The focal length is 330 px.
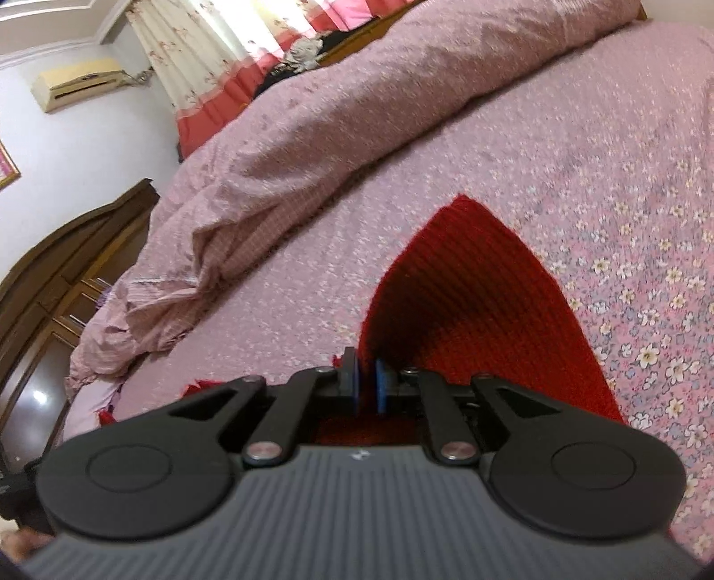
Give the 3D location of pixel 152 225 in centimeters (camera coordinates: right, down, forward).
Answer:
(-81.9, -18.7, 110.6)

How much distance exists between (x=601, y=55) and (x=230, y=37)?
261.4cm

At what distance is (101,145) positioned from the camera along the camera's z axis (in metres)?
1.552

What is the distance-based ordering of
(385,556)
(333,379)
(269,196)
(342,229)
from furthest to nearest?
(269,196) → (342,229) → (333,379) → (385,556)

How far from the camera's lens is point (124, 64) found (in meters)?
1.903

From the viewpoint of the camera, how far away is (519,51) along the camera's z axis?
0.378m

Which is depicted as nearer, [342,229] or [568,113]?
[568,113]

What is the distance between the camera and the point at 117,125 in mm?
1722

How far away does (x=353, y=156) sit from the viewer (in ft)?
1.595

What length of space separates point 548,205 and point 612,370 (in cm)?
14.5

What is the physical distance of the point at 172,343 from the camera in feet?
1.951

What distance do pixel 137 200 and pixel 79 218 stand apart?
1.531 feet

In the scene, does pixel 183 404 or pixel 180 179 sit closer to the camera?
pixel 183 404

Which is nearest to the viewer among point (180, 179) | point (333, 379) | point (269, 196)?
point (333, 379)

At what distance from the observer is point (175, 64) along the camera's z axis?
6.332 feet

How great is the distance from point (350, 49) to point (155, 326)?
1957mm

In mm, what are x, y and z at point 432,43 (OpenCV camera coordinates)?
(106, -346, 403)

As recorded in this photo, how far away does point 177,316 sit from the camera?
58.9 centimetres

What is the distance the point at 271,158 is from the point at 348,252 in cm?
22.5

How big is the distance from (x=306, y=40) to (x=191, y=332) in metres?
2.259

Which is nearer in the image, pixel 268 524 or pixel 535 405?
pixel 268 524

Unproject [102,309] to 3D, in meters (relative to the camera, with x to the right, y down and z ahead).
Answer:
(-0.770, 0.108, 0.761)

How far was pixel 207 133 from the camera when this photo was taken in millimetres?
2147
